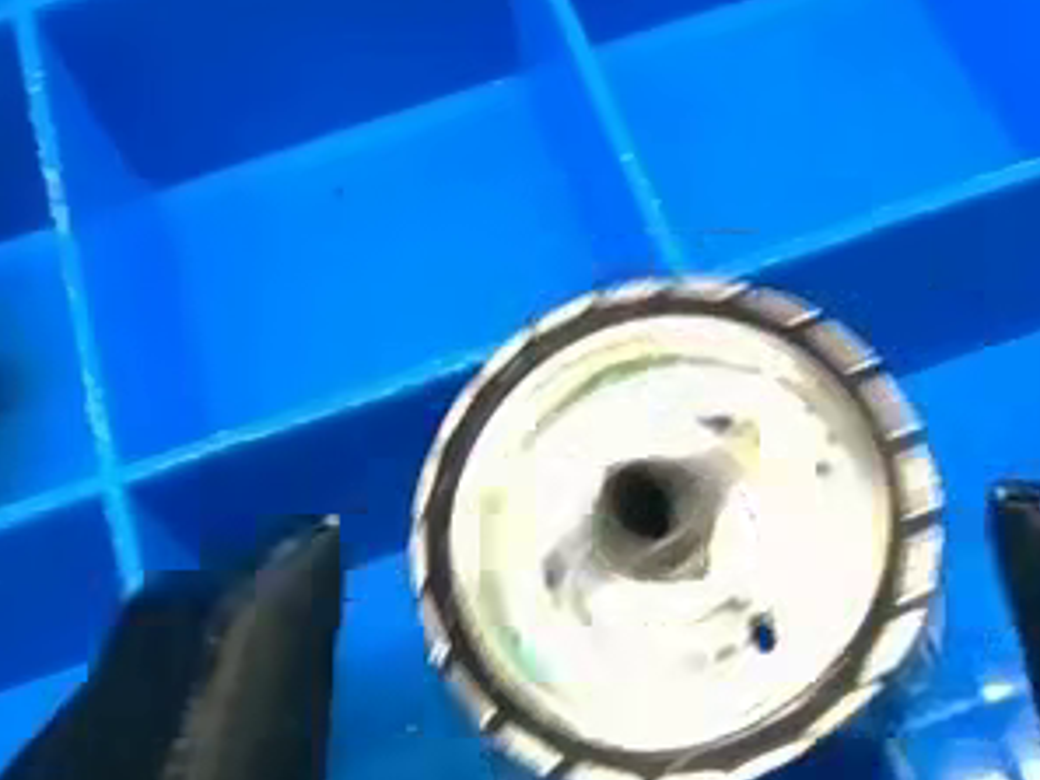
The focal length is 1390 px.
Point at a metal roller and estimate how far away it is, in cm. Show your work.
Position in the image: (681, 494)
Edge pixels: (456, 690), (892, 379)
Span in pixels = sqrt((892 - 456)^2 + (690 - 379)^2) = 536 px
Actual span ≈ 4.0 cm
Distance from the camera = focal length * actual span / span in pixels = 1390 * 4.0 / 536 = 10.4 cm
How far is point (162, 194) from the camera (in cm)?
16.8
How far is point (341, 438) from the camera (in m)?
0.12
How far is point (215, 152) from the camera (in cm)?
16.6
